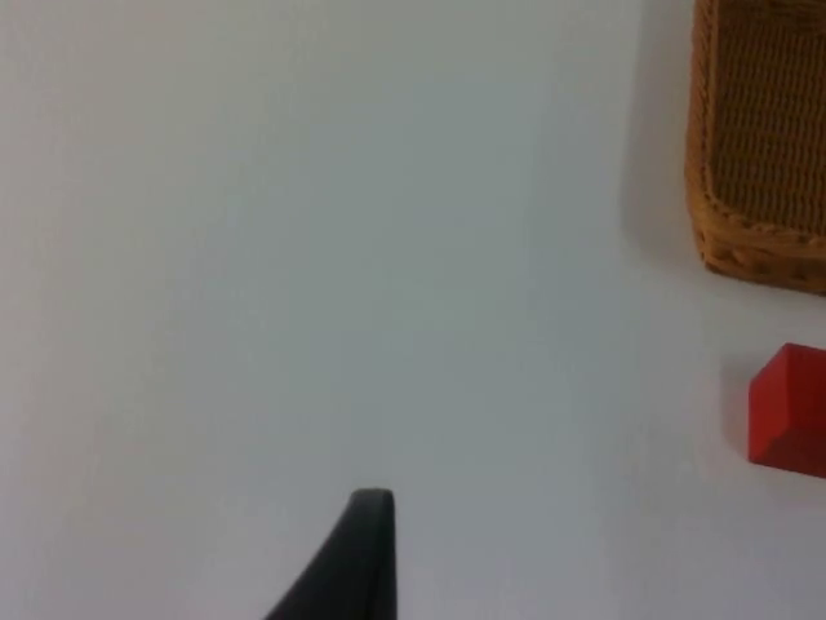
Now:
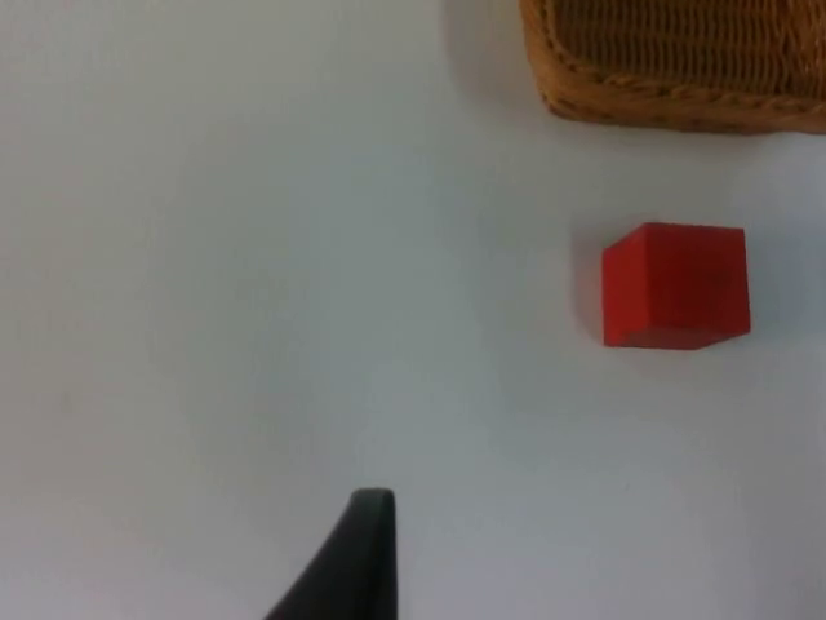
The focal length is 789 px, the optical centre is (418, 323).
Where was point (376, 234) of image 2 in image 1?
[546, 339]
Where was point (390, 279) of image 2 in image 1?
[555, 375]
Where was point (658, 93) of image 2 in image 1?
[798, 240]
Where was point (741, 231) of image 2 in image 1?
out of view
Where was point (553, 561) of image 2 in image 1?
out of view
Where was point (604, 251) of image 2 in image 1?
[751, 381]
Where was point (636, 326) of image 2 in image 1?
[778, 430]
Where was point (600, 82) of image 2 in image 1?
[748, 227]
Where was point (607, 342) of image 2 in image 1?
[751, 459]
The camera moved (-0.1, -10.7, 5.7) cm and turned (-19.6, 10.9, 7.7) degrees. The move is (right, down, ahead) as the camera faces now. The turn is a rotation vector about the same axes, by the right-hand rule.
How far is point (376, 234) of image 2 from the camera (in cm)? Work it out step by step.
Same point in image 1: (546, 339)
Lens distortion: small
Corrected for the turn = (546, 339) rotated by (19.6, -10.9, -7.7) degrees = (379, 53)
Shift in y = 53 - 234 = -181 px
Pixels from centre = 53 - 323 = -270 px
Depth = (focal length * move down - pixels from centre * move ahead) / shift = (789 * (-10.7) - (-270) * 5.7) / (-181) = (-8442.3 - (-1539)) / (-181) = -6903.3 / (-181) = 38.1 cm
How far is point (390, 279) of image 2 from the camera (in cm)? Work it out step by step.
Same point in image 1: (555, 375)
Lens distortion: small
Corrected for the turn = (555, 375) rotated by (19.6, -10.9, -7.7) degrees = (392, 91)
Shift in y = 91 - 279 = -188 px
Pixels from centre = 91 - 323 = -232 px
Depth = (focal length * move down - pixels from centre * move ahead) / shift = (789 * (-10.7) - (-232) * 5.7) / (-188) = (-8442.3 - (-1322.4)) / (-188) = -7119.9 / (-188) = 37.9 cm
